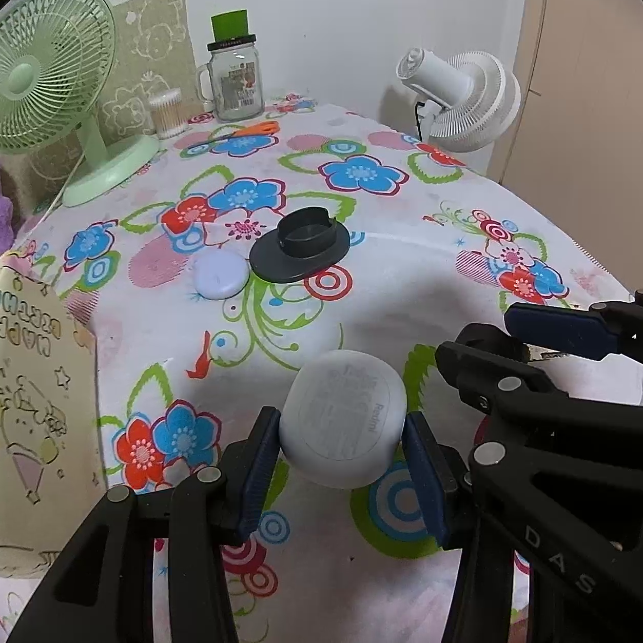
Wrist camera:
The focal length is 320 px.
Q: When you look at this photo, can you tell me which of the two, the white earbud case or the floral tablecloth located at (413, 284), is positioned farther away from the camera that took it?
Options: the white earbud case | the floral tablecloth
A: the floral tablecloth
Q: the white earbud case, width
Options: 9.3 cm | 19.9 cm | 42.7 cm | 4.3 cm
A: 4.3 cm
